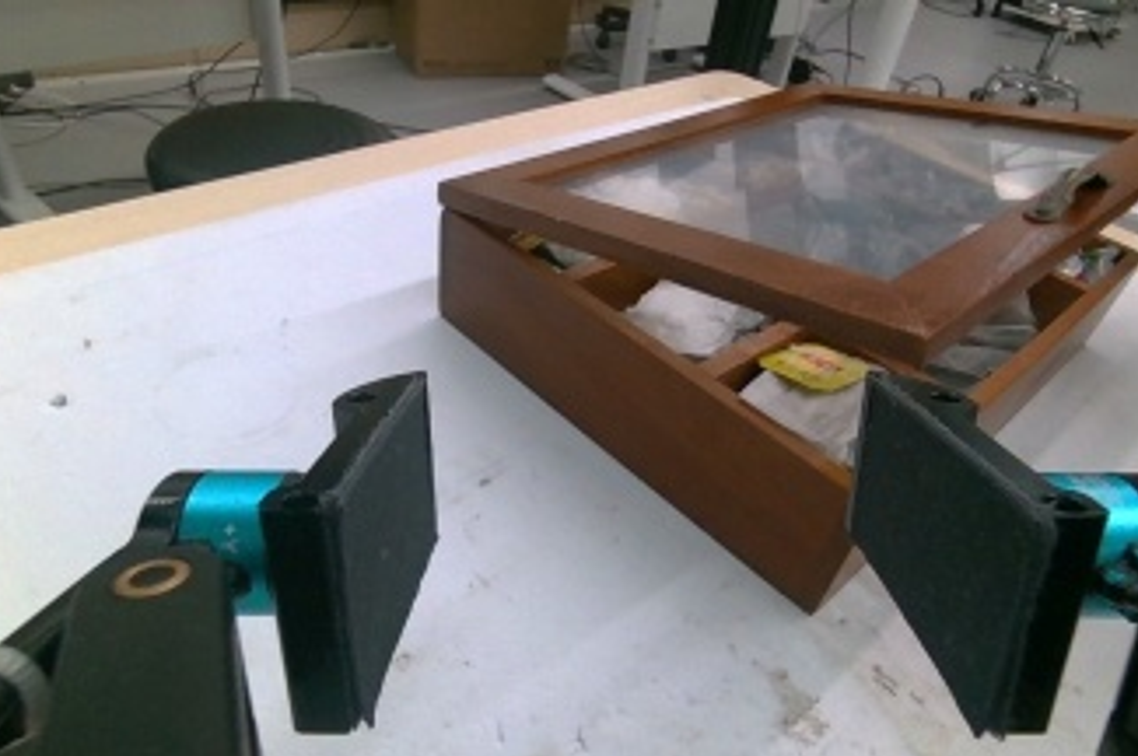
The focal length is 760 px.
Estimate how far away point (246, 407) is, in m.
0.272
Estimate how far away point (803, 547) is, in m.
0.224
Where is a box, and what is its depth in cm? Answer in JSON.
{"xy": [456, 36], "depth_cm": 238.3}
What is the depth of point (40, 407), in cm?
26.0
